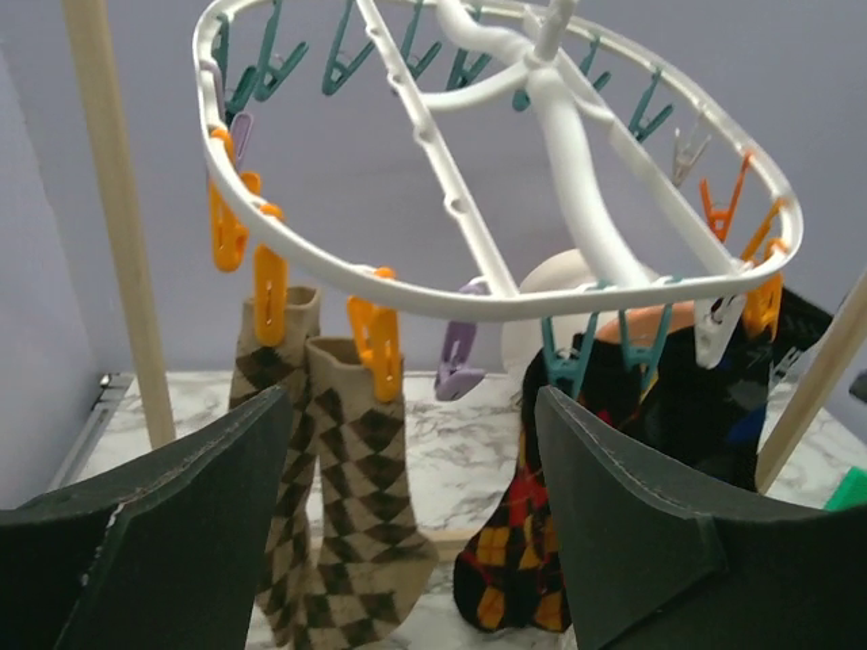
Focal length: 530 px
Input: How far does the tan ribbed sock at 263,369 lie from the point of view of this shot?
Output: Measured from the camera, the tan ribbed sock at 263,369 is 29.0 cm away.
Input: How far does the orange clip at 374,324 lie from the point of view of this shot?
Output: Measured from the camera, the orange clip at 374,324 is 26.0 cm away.
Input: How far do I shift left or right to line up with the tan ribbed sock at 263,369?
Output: The left/right displacement of the tan ribbed sock at 263,369 relative to the tool tip is 8.9 cm to the left.
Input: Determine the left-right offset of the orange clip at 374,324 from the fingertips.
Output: The side offset from the fingertips to the orange clip at 374,324 works out to 2.4 cm to the left.
